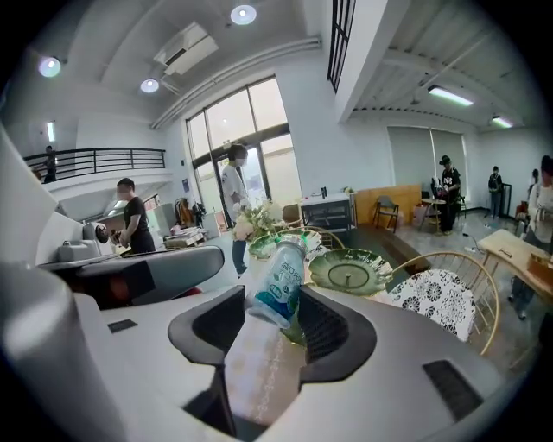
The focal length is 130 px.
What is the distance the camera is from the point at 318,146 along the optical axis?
275.7 cm

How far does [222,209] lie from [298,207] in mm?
2643

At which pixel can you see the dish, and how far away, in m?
[350,270], 0.302 m

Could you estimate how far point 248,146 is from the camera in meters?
3.39

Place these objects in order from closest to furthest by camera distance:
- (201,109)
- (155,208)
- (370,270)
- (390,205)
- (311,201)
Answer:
(370,270) < (311,201) < (390,205) < (201,109) < (155,208)

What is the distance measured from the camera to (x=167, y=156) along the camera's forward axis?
12.279 feet

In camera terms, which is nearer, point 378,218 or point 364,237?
point 364,237

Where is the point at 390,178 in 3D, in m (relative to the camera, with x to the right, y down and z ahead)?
(2.827, -1.059, 2.474)

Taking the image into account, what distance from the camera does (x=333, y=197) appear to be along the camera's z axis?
1.89 meters

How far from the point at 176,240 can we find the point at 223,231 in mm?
1452

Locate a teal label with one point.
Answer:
[284,280]

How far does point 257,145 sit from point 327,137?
188.0 centimetres

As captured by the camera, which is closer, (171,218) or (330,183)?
(330,183)

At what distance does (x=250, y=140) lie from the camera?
10.899 ft

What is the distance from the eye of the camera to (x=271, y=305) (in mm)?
82

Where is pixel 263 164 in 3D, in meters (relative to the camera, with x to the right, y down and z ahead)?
(-0.301, -1.596, 3.456)

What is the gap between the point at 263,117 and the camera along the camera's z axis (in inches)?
120.82

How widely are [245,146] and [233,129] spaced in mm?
721

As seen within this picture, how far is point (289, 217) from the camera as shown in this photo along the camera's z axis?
2.70 m
